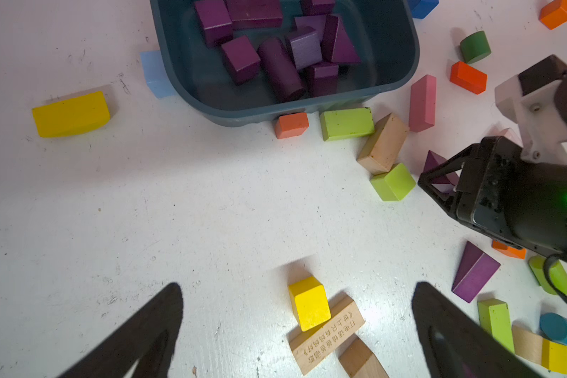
To list the purple brick at pixel (212, 10) ahead of the yellow cube at pixel (308, 302) when naming things across the image from one edge to the other, which edge, left or right, do you begin at?
A: left
B: right
A
If the gripper swept sideways toward the purple brick at pixel (212, 10), which of its sides, left or right, would the gripper reach last, as seen from the camera?
A: left
B: right
A
